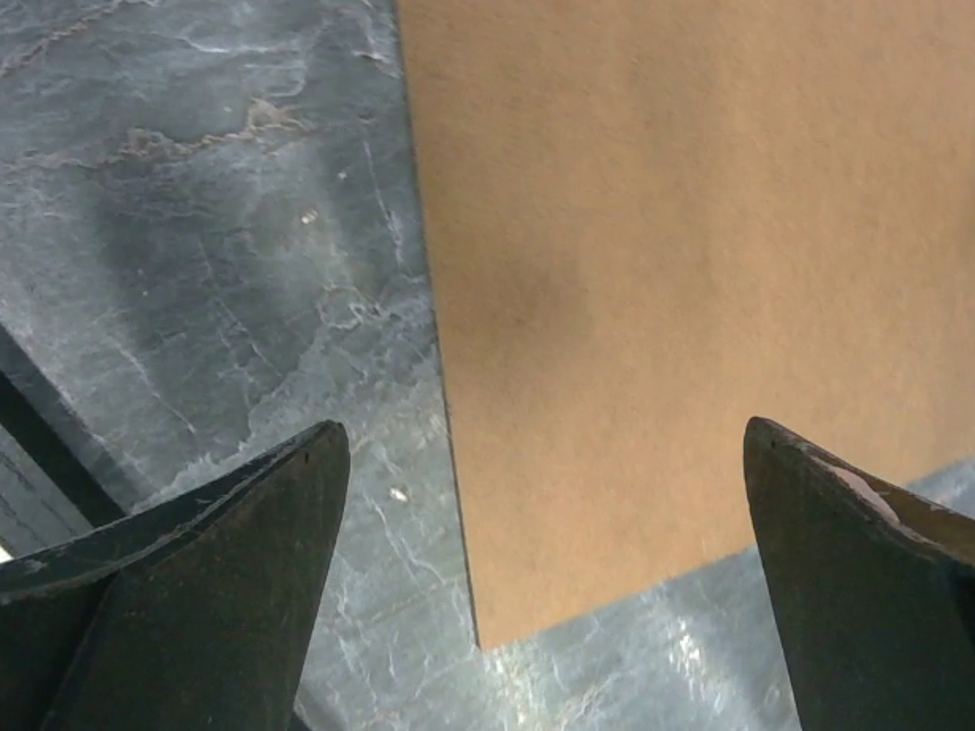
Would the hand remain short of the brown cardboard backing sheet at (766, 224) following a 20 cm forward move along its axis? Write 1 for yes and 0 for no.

0

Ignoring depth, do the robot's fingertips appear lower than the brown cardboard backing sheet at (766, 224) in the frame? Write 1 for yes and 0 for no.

1

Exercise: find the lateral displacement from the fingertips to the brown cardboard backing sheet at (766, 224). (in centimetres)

6.8 cm to the right

